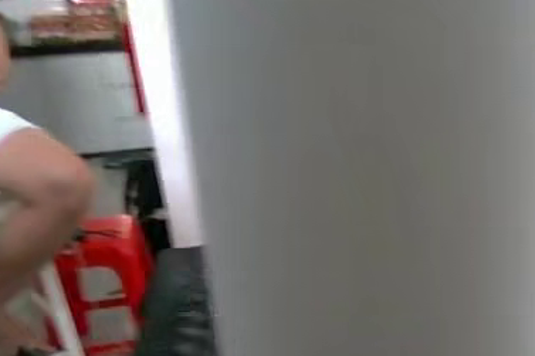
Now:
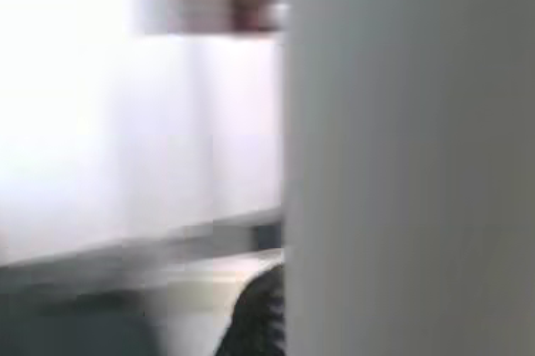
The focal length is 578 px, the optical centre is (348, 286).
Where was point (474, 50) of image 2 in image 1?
out of view
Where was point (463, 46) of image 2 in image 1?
out of view
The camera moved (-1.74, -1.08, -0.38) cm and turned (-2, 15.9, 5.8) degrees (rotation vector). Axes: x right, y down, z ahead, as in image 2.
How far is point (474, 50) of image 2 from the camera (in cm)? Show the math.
Same point in image 1: out of view, so can't triangulate
Depth: about 4.8 cm
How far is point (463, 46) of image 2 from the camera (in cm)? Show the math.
Same point in image 1: out of view, so can't triangulate
Depth: about 4.8 cm
